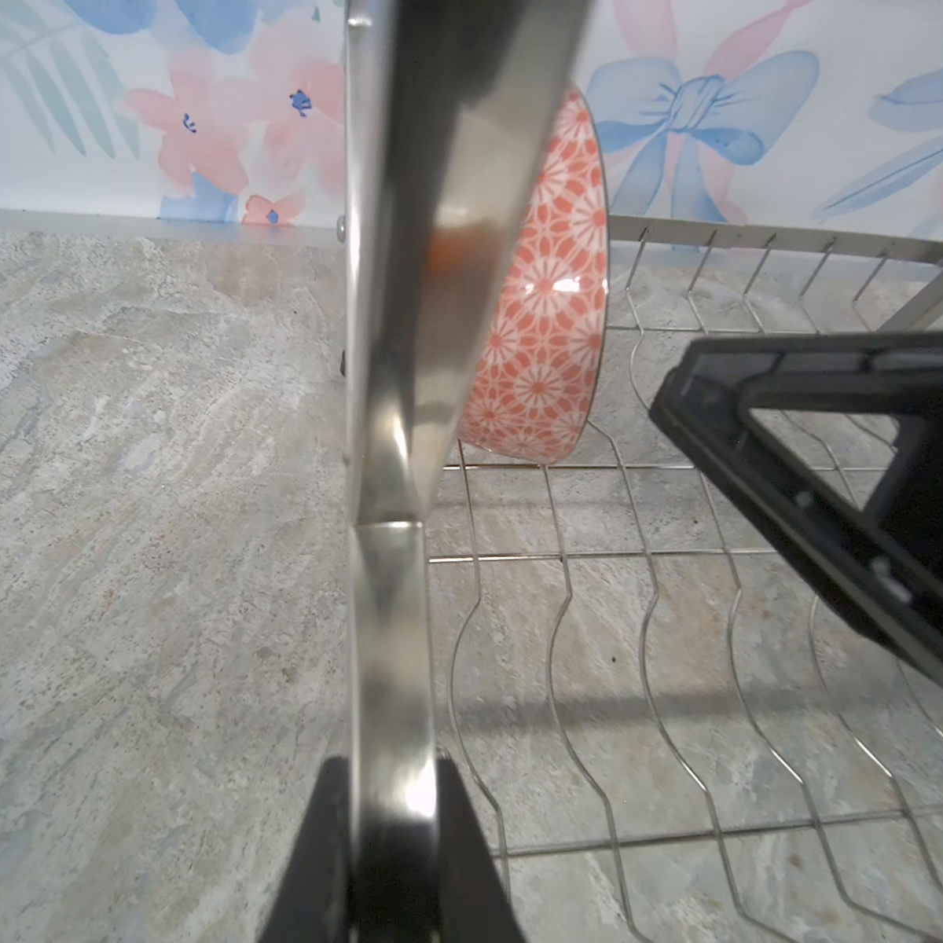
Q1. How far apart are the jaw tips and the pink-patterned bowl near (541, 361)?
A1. Approximately 0.106 metres

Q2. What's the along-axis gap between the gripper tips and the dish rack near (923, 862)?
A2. Approximately 0.060 metres

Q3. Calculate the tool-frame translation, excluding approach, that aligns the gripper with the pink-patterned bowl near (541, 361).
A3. 0.041 metres to the right, 0.050 metres up

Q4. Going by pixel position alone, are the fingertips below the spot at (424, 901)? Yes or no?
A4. No

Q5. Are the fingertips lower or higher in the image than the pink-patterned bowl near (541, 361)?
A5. Lower

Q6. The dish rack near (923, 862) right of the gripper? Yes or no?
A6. Yes

